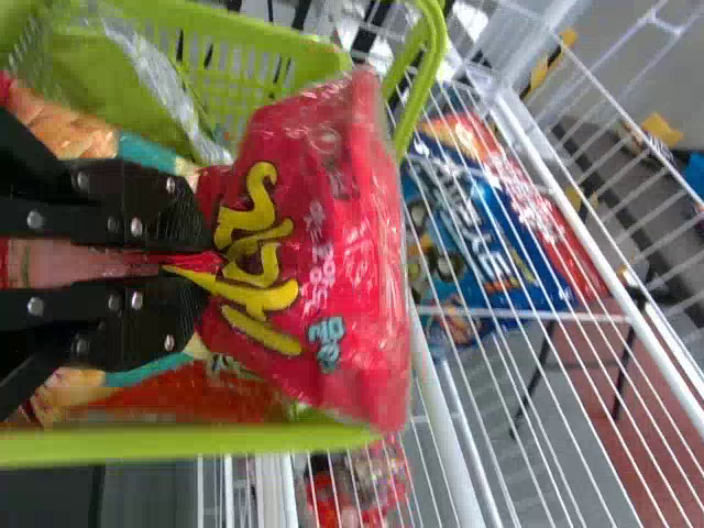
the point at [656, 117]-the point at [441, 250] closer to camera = the point at [441, 250]
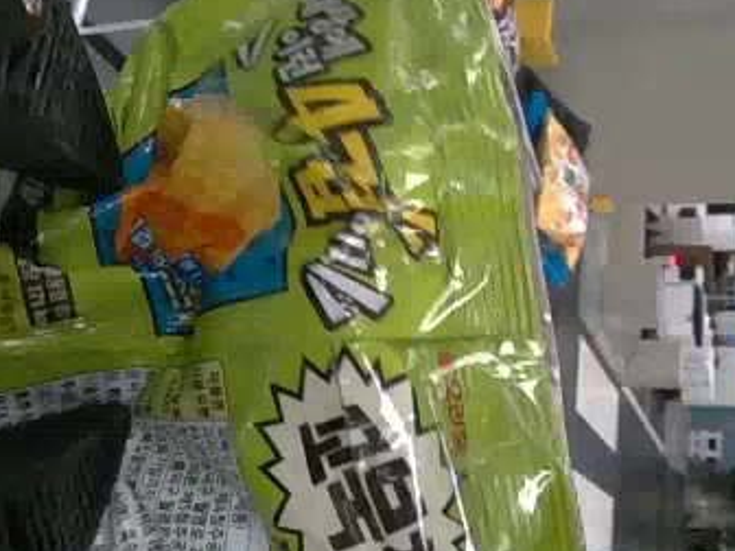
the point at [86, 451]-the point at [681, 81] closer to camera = the point at [86, 451]
